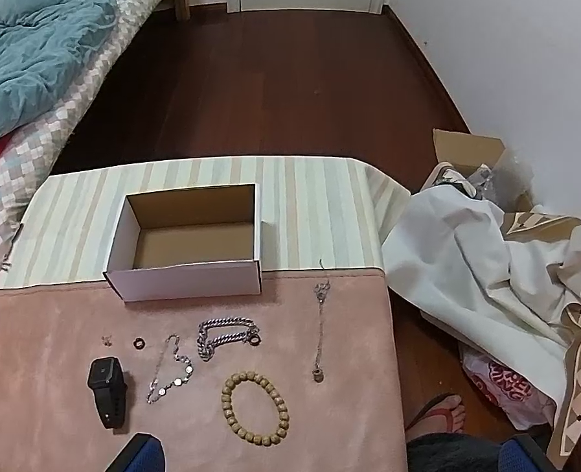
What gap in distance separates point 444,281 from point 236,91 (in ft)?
3.792

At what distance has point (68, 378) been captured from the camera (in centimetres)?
41.3

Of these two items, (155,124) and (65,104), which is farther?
(155,124)

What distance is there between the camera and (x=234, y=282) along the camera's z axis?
46.0cm

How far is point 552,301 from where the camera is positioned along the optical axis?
70.2cm

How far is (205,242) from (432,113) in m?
1.329

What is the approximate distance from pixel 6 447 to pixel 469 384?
92.6 centimetres

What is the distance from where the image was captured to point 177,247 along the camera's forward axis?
0.528 meters

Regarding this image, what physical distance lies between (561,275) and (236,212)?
65.7 cm

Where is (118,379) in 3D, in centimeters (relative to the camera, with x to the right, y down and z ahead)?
(-19.0, 14.5, 38.5)

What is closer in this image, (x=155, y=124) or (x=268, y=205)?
(x=268, y=205)

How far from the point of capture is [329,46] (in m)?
1.888

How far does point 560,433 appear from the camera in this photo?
0.600 metres

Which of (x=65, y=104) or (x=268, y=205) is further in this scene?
(x=65, y=104)

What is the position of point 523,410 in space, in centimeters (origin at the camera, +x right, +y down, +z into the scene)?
(50.5, 35.9, 69.6)

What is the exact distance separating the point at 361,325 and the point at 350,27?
2112 millimetres

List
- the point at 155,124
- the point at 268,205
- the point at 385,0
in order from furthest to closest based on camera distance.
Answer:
1. the point at 385,0
2. the point at 155,124
3. the point at 268,205

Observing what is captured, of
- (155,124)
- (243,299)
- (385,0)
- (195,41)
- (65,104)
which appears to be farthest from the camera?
(385,0)

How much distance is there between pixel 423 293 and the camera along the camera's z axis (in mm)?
885

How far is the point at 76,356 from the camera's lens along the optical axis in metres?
0.431

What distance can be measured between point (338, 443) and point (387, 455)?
0.054 meters

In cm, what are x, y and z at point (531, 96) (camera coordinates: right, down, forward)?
(64.5, -43.0, 92.9)

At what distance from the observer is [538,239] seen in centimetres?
74.2
